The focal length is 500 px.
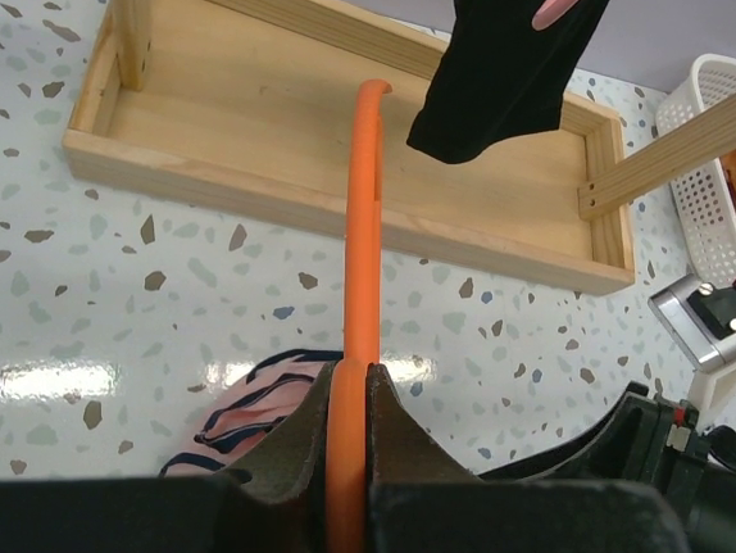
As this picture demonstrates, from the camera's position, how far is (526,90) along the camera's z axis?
34.0 centimetres

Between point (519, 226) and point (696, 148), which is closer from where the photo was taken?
point (696, 148)

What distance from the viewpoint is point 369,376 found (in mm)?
128

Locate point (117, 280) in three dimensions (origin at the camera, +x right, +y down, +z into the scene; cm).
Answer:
(-20.3, 0.3, 41.2)

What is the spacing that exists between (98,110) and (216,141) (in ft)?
0.332

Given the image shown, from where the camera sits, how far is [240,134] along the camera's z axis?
0.484 m

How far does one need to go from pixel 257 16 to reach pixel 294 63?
0.196 ft

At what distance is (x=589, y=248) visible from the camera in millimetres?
606

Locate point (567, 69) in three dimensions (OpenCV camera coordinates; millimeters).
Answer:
(139, -144, 344)

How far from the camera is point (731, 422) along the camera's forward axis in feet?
2.025

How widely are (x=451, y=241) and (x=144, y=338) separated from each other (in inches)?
11.22

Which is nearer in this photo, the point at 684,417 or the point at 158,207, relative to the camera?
the point at 684,417

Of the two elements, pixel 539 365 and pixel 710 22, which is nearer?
pixel 539 365

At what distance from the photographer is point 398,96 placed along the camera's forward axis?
56.5 centimetres

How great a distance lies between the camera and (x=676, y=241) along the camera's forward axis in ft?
2.228

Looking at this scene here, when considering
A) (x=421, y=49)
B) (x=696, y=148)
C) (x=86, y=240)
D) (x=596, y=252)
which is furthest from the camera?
(x=596, y=252)

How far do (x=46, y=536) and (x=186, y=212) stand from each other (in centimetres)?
44.5

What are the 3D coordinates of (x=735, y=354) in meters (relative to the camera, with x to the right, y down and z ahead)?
(0.161, 0.034, 0.210)

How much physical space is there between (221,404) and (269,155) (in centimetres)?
23.6

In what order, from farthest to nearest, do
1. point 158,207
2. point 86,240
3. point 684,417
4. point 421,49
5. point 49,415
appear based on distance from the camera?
point 421,49 → point 158,207 → point 86,240 → point 49,415 → point 684,417

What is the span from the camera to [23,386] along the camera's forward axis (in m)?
0.368

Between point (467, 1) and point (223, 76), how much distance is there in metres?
0.288

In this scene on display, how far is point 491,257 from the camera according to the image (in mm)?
509
